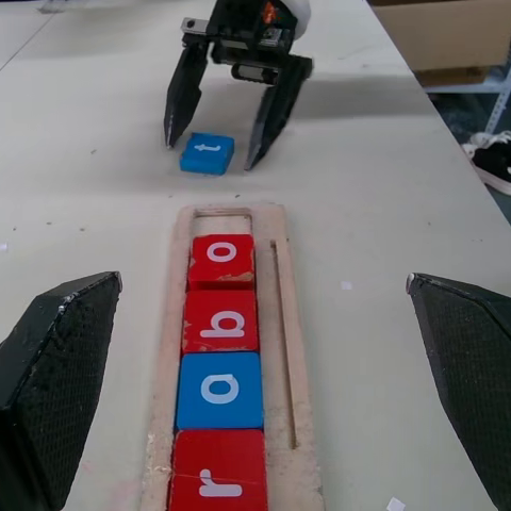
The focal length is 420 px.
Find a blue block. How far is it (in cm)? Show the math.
Position in the image: (220, 383)
Opposite edges: (178, 391), (261, 390)
Size in the image = sqrt((261 - 178)^2 + (391 - 390)^2) = 83 px
Actual size: about 3.1 cm
Depth = focal length * actual size / size in the image = 420 * 3.1 / 83 = 15.7 cm
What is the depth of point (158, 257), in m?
0.215
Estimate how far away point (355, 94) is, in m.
0.338
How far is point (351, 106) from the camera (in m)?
0.323
